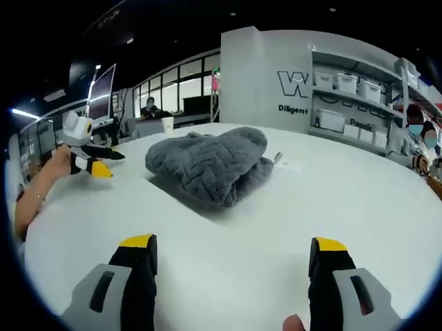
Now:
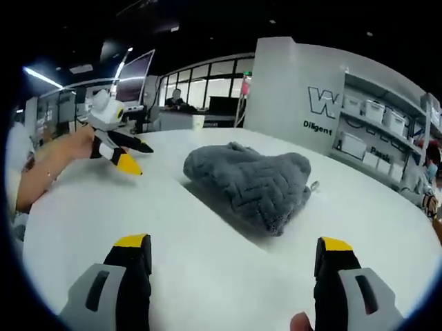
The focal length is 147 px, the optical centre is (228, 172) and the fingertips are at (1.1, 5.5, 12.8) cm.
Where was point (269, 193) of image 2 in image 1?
[210, 165]
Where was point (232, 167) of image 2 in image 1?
[183, 152]
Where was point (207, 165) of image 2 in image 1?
[161, 155]
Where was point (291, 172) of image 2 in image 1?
[239, 143]
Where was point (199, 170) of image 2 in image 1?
[155, 162]
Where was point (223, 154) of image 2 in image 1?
[176, 143]
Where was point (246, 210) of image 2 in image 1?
[193, 186]
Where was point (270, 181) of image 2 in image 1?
[213, 155]
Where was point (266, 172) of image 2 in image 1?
[210, 148]
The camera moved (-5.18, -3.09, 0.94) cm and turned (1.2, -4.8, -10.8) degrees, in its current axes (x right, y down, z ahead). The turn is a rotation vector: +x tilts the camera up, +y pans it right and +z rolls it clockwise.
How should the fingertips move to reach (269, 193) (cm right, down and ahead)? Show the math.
Match in image 1: (210, 165)
Lens distortion: small
Without the rotation = (210, 165) rotated by (-1.2, 4.8, 10.8) degrees = (224, 166)
Parallax in x = 224 - 269 = -45 px
Pixels from centre = 224 - 228 = -4 px
Depth = (focal length * move right - pixels from centre * move ahead) / parallax = (147 * (-5.18) - (-4) * 0.94) / (-45) = (-761.46 - (-3.76)) / (-45) = -757.7 / (-45) = 16.8 cm
Right of the camera: about 4.8 cm
Down from the camera: about 2.5 cm
Offset = (right, down, depth) - fingertips = (4.8, 2.5, 16.8) - (1.1, 5.5, 12.8) = (3.7, -3.0, 4.0) cm
Between the fingers? no
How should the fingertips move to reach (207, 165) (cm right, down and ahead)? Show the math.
Match in image 1: (161, 155)
Lens distortion: too large to triangulate
Depth: about 22.0 cm
Right of the camera: about -3.2 cm
Down from the camera: about -0.9 cm
Offset = (right, down, depth) - fingertips = (-3.2, -0.9, 22.0) - (1.1, 5.5, 12.8) = (-4.3, -6.4, 9.2) cm
Between the fingers? no
